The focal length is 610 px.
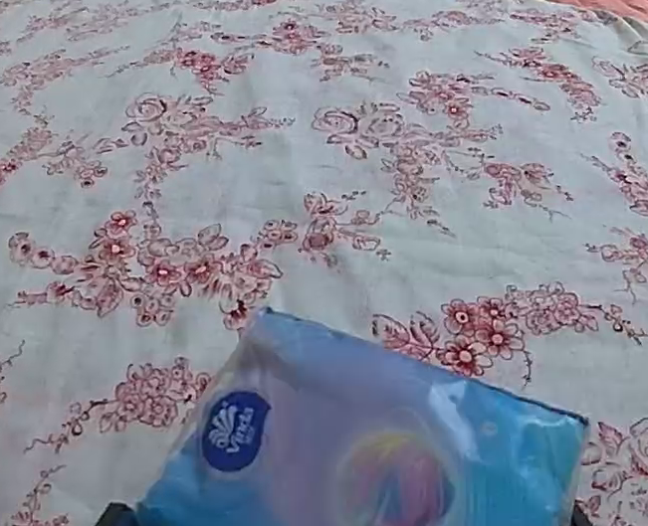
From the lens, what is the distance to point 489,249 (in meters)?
0.171

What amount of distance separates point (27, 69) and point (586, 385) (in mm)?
293

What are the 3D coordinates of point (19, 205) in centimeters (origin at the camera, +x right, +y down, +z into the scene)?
(-10.5, -2.3, 19.4)

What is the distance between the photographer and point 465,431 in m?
0.097

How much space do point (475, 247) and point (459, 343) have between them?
0.037 meters

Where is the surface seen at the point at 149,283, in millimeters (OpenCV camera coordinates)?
(-48, 5, 163)

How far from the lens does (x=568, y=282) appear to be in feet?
0.532

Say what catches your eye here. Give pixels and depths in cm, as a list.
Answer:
- soft rectangular tissue pack (362, 524): 9.0 cm
- white bed sheet (252, 136): 21.5 cm

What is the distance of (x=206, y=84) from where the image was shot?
0.813 ft

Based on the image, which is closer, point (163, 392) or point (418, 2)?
point (163, 392)

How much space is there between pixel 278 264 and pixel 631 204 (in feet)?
0.395

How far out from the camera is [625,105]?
0.242m

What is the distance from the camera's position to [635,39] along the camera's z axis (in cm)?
30.5

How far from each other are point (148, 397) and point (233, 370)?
0.038m

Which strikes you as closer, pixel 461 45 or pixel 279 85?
pixel 279 85

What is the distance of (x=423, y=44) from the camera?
0.907 feet

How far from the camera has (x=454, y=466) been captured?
9.3cm

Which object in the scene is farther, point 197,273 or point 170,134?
point 170,134
